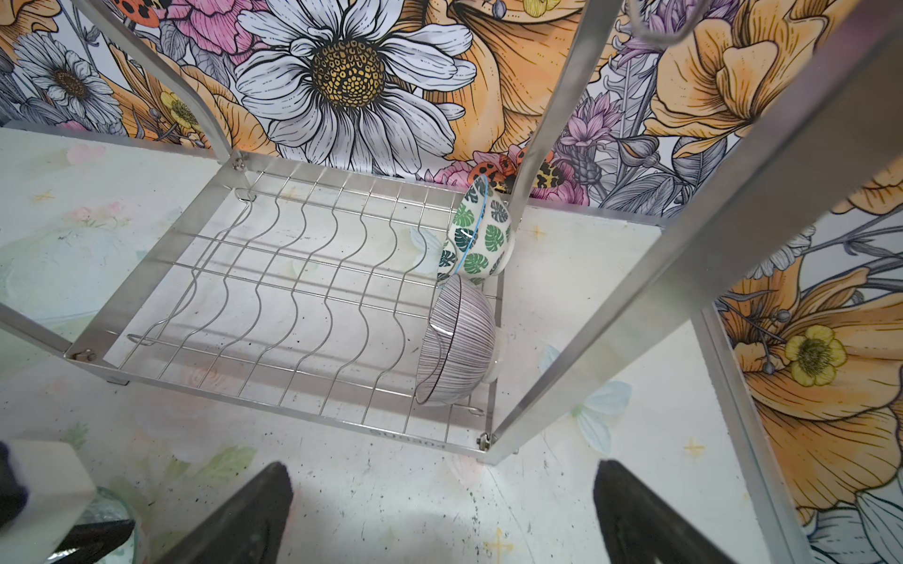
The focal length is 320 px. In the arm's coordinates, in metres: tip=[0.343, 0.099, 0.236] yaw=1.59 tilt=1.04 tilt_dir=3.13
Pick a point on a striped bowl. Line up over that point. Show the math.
Striped bowl: at (456, 342)
Spot straight below the gripper: (423, 505)
Offset right in the image ≈ 0.019 m
Offset up in the image ≈ 0.091 m
Image right, in the arm's axes = (cos(yaw), sin(yaw)) = (cos(1.59), sin(1.59)) = (-0.019, 1.000)
Image up, in the arm's axes = (-sin(yaw), cos(yaw)) = (-1.000, -0.019)
Move = offset right * image right + offset up * image up = 0.019 * (-0.019, 1.000) + 0.091 * (-1.000, -0.019) = (-0.091, 0.017) m
Goal = tip + move = (0.343, 0.099) + (-0.091, 0.017) = (0.252, 0.116) m
Length of the move = sqrt((-0.091)^2 + 0.017^2) = 0.093 m
Lined up before moving (within 0.02 m)? 0.093 >= 0.02, so no
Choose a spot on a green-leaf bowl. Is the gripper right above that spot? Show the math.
Green-leaf bowl: at (476, 234)
Spot straight below the gripper: (423, 505)
Offset right in the image ≈ 0.041 m
Offset up in the image ≈ 0.194 m
Image right, in the arm's axes = (cos(yaw), sin(yaw)) = (cos(1.59), sin(1.59)) = (-0.019, 1.000)
Image up, in the arm's axes = (-sin(yaw), cos(yaw)) = (-1.000, -0.019)
Move = offset right * image right + offset up * image up = 0.041 * (-0.019, 1.000) + 0.194 * (-1.000, -0.019) = (-0.195, 0.037) m
Goal = tip + move = (0.343, 0.099) + (-0.195, 0.037) = (0.148, 0.136) m
Length of the move = sqrt((-0.195)^2 + 0.037^2) = 0.198 m
Lined up (within 0.02 m)? 0.198 >= 0.02, so no
